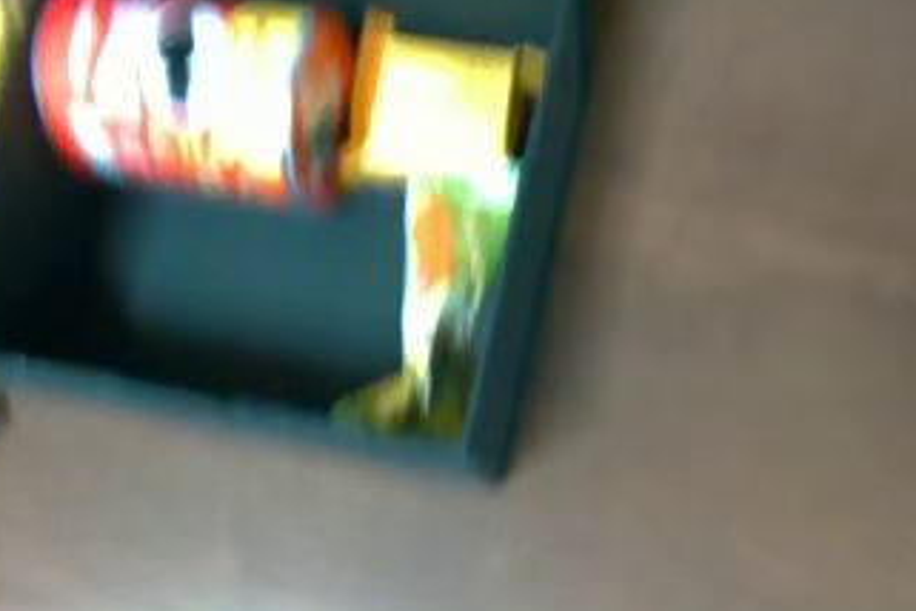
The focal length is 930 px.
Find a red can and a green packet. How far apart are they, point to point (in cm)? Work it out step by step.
Red can: at (189, 81), depth ≈ 32.8 cm
Green packet: at (460, 206), depth ≈ 35.6 cm
Difference across the image ≈ 10.2 cm
Depth difference = 35.6 − 32.8 = 2.8 cm
Straight-line distance = √(difference across the image² + depth difference²) = √(10.2² + 2.8²) = 10.6 cm
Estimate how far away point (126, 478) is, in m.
0.374
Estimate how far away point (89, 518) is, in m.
0.372
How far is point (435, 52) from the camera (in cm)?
38.0
